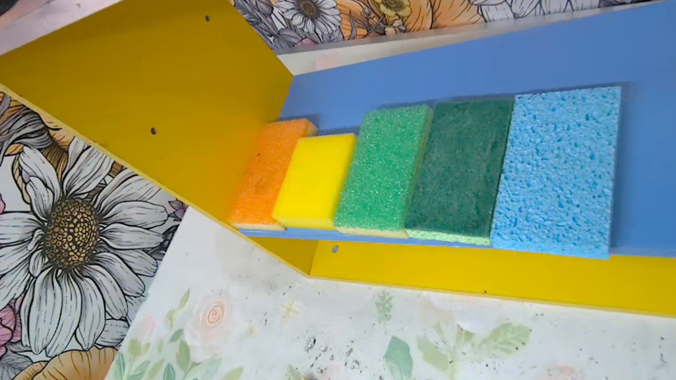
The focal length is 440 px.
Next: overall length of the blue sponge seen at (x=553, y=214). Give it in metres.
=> 0.121m
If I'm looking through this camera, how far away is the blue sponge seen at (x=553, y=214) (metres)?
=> 0.303m
